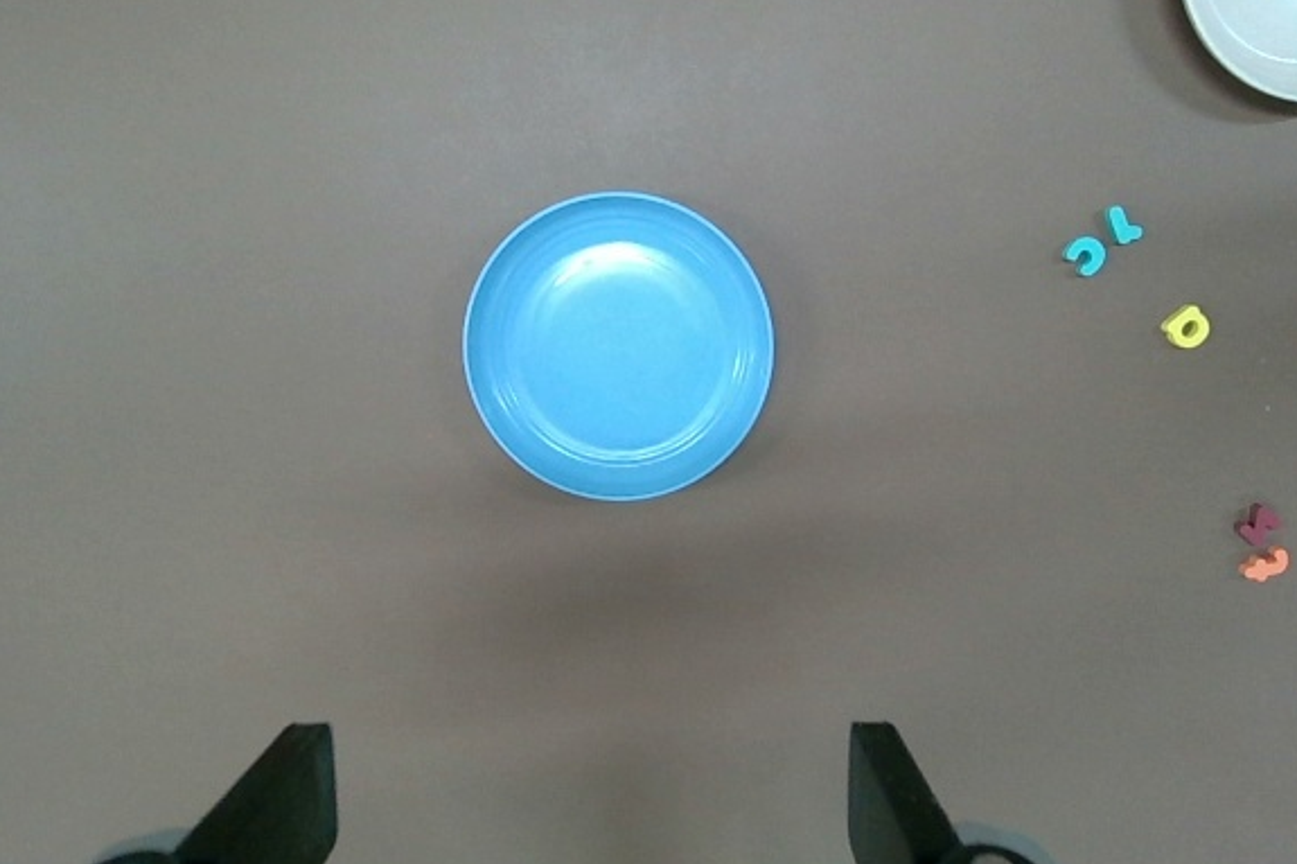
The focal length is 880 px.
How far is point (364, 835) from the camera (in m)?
0.645
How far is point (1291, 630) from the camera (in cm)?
62.2
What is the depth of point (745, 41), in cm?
54.7
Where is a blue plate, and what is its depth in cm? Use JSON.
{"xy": [621, 328], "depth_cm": 57.1}
